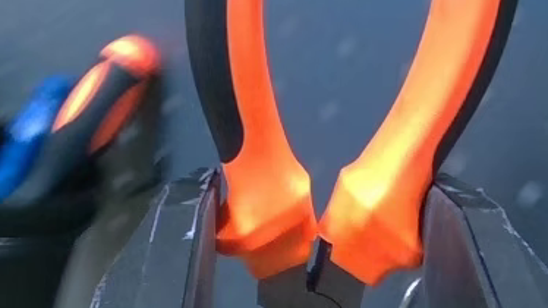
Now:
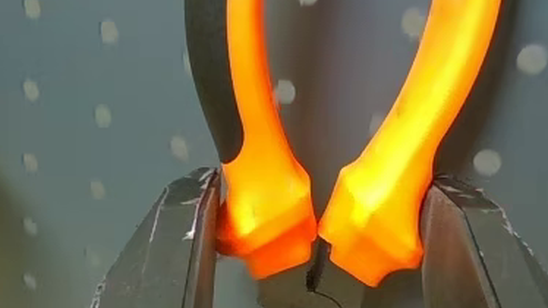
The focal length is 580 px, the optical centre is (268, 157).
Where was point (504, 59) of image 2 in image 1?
[510, 198]
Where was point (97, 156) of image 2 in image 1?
hidden
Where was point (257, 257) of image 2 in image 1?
moved
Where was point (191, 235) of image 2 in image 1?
on the gripper
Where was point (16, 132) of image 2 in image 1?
hidden
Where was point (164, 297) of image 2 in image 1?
on the gripper
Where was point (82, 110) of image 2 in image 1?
hidden
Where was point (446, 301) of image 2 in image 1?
on the gripper
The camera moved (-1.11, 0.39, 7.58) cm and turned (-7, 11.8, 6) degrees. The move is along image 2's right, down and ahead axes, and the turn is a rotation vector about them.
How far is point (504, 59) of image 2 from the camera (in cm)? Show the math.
Same point in image 1: (510, 198)
Lens distortion: small
Without the rotation = (510, 198) rotated by (7, -11.8, -6) degrees = (379, 109)
Parallax in x = 379 − 504 = -125 px
Pixels from centre = 379 − 268 = 111 px
Depth = (focal length × move right − pixels from centre × move ahead) ÷ parallax = (580 × (-1.11) − 111 × 7.58) ÷ (-125) = (-643.8 − 841.38) ÷ (-125) = -1485.18 ÷ (-125) = 11.9 cm
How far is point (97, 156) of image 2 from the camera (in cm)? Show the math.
Same point in image 1: hidden, so can't triangulate
Estimated depth ≈ 17.0 cm
